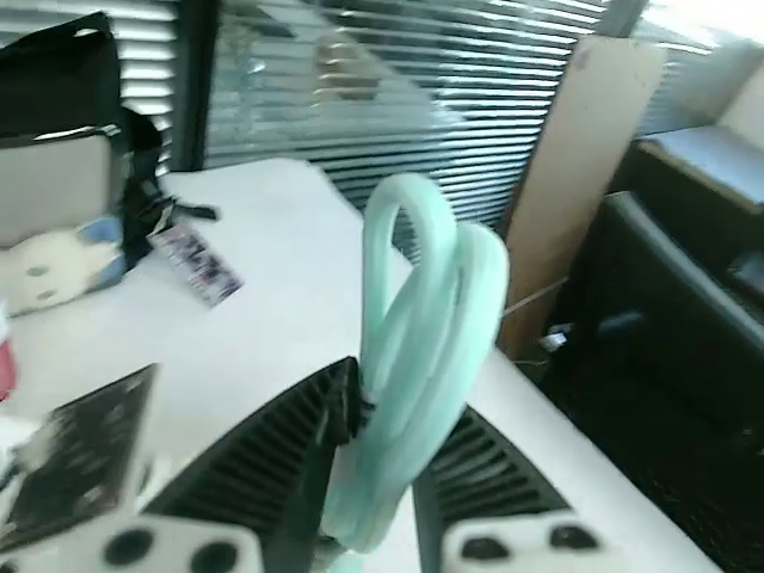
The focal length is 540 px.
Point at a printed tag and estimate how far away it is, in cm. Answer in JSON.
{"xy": [203, 269], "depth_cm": 58.0}
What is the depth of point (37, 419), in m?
0.42
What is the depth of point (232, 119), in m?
0.77
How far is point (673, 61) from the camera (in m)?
1.25
